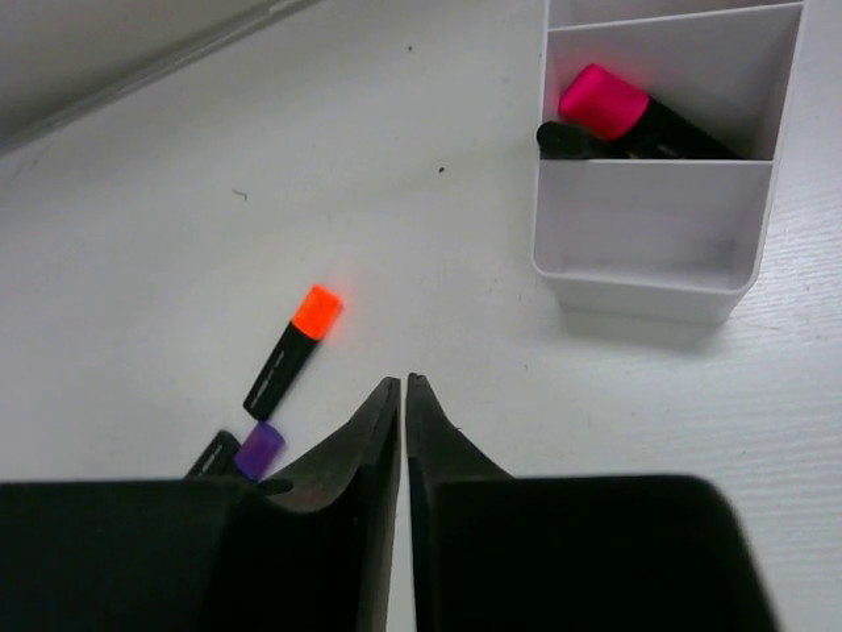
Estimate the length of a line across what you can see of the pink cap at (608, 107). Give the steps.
Physical size ~ 3.5 cm
Edge pixels: (571, 85), (635, 123)
Size in the image = sqrt((635 - 571)**2 + (123 - 85)**2) = 74 px
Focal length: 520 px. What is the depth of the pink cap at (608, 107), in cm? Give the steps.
Depth = focal length * physical size / size in the image = 520 * 3.5 / 74 = 24.6 cm
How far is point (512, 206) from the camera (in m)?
0.338
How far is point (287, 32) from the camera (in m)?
0.459
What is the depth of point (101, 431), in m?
0.445
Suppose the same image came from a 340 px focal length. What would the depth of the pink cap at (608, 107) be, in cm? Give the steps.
Depth = focal length * physical size / size in the image = 340 * 3.5 / 74 = 16.1 cm
